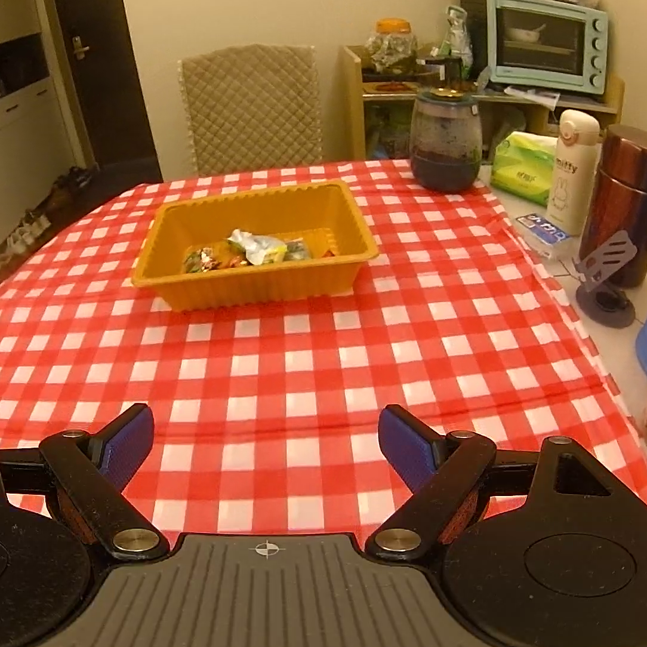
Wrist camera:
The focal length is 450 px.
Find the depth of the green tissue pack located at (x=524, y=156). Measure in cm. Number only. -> 65.0
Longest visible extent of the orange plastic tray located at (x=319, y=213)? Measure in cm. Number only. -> 27.7
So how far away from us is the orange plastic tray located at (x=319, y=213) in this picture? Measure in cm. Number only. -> 64.0
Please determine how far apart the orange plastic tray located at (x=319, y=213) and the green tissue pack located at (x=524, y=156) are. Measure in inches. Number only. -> 15.3
